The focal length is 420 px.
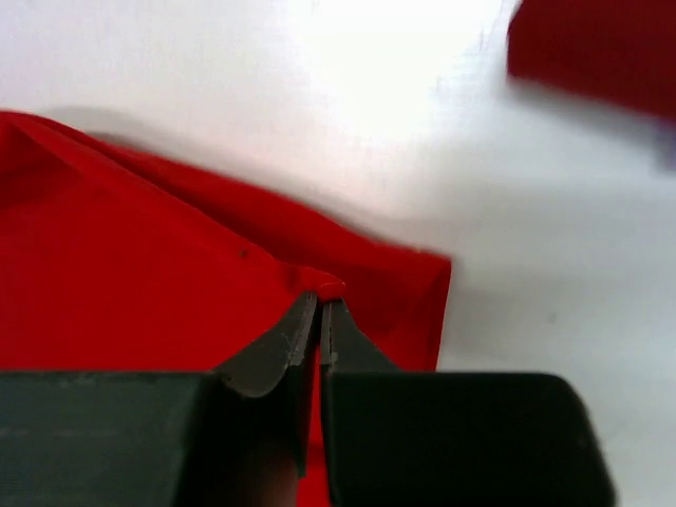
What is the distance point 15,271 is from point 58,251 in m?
0.034

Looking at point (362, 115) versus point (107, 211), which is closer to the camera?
point (362, 115)

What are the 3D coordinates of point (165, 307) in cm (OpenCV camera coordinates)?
(-10.8, 3.0, 25.6)

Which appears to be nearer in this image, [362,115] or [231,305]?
[362,115]

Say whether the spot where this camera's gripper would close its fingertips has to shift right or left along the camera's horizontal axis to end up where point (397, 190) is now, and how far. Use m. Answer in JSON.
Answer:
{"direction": "right", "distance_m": 0.035}

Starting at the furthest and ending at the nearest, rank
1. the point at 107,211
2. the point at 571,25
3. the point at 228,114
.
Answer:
the point at 107,211 → the point at 228,114 → the point at 571,25

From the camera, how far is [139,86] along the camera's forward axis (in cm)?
23.0

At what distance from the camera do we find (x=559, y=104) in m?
0.175

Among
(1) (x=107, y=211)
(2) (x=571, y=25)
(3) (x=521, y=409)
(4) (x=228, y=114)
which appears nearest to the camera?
(3) (x=521, y=409)

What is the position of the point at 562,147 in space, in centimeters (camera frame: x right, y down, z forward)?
(9.7, -4.9, 17.8)

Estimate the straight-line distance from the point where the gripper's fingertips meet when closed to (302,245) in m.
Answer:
0.070

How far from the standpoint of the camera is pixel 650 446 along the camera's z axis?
0.661ft

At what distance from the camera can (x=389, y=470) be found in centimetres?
3.1

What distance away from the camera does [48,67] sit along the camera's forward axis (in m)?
0.245

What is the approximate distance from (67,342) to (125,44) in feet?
0.652

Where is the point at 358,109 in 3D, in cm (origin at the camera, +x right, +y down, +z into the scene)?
(1.0, -7.3, 19.9)

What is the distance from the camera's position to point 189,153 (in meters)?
0.232

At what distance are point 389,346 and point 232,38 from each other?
0.574 ft

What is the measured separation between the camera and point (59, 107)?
25.0 centimetres

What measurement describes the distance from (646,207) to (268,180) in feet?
0.580

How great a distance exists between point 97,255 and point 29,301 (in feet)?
0.220

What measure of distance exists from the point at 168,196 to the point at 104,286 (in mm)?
96

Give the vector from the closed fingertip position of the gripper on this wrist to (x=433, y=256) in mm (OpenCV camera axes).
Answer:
(53, -18, 54)

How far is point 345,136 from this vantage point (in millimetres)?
204

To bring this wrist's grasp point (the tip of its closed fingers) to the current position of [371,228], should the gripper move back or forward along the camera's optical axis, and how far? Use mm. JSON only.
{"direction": "forward", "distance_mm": 64}

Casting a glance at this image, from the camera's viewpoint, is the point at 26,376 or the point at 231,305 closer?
the point at 26,376

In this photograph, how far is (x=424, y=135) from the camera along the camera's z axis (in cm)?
19.4
